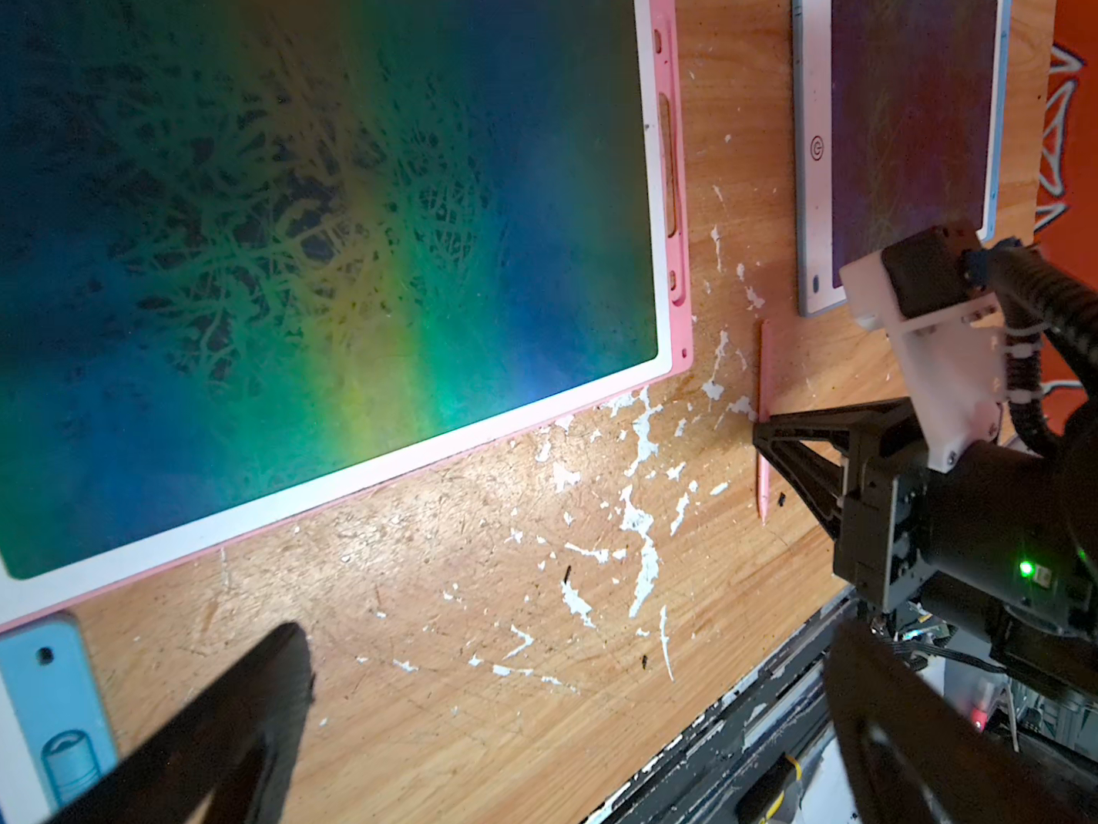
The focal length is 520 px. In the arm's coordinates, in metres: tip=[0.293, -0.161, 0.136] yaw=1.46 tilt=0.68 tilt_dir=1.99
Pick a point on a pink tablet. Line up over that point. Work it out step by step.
Pink tablet: pixel (254, 226)
Where the gripper would land: (387, 466)
Gap right in the image ~ -0.036 m
Gap up in the image ~ 0.078 m
Image right, in the arm's axes = (cos(yaw), sin(yaw)) = (cos(1.46), sin(1.46)) = (0.111, 0.994)
Image up, in the arm's axes = (-sin(yaw), cos(yaw)) = (-0.994, 0.111)
Move = gap right * image right + gap up * image up = -0.036 * (0.111, 0.994) + 0.078 * (-0.994, 0.111) = (-0.082, -0.027) m
Goal = tip + move = (0.293, -0.161) + (-0.082, -0.027) = (0.211, -0.188) m
Length of the move = sqrt((-0.082)**2 + (-0.027)**2) = 0.086 m
Already lined up (within 0.02 m)? 0.086 >= 0.02, so no
